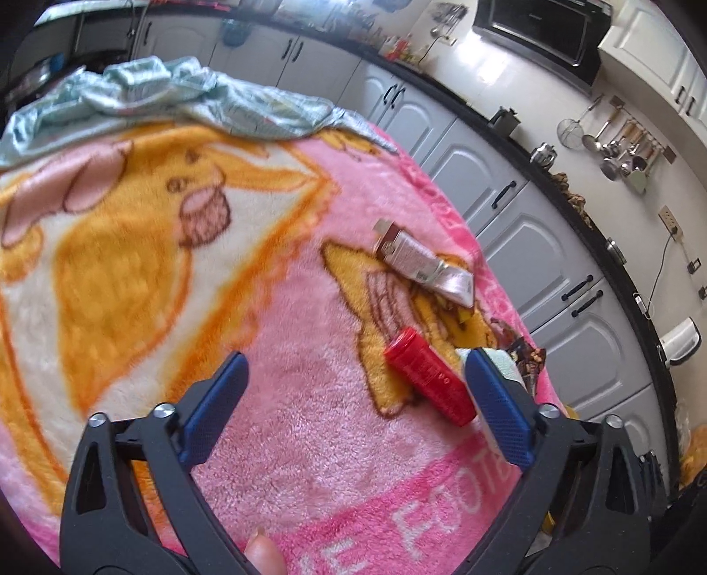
> How wide does the flattened silver-and-brown carton measure in m?
0.036 m or so.
> What is the distance between the red cylinder at [427, 376] and the dark snack wrapper at [526, 354], measured point to point in m?
About 0.158 m apart.
> What is the distance between the flattened silver-and-brown carton at [420, 261] and the pink cartoon blanket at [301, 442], measured point to point in m?
Somewhere around 0.200 m.
> Camera distance of the red cylinder in m?
0.188 m.
> How far away does the crumpled light blue cloth sit from the point where this was shot in m?
About 0.250 m from the camera.
> Give the depth of the flattened silver-and-brown carton relative to the camera. I need it in m.
Roughly 0.269 m from the viewpoint.
